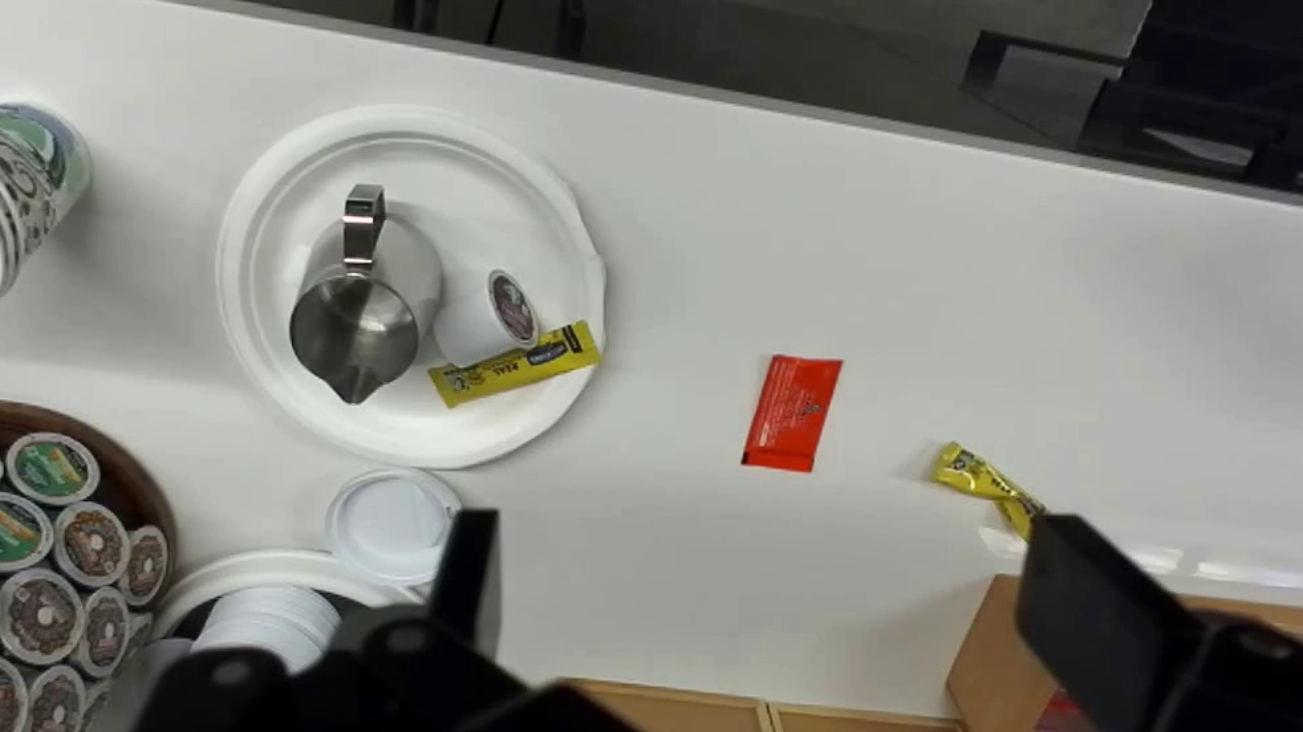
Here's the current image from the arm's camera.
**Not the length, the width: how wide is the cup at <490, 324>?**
41mm

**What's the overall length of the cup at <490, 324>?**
57mm

